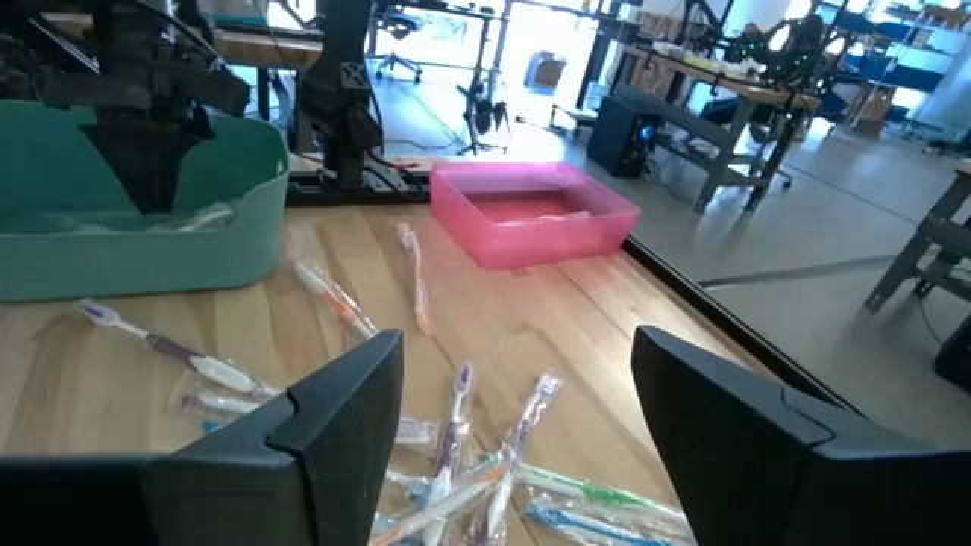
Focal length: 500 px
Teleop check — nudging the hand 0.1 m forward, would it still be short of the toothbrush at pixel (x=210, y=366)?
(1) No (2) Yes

2

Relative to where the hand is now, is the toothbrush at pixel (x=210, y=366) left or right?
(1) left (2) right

1

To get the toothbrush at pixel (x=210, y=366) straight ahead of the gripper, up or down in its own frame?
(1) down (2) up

1

